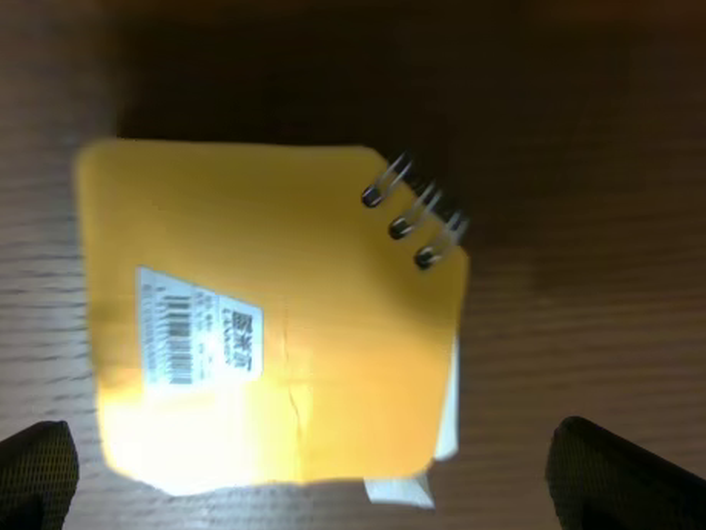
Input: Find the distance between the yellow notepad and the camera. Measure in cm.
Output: 10.4 centimetres
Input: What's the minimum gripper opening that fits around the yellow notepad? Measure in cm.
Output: 7.9 centimetres
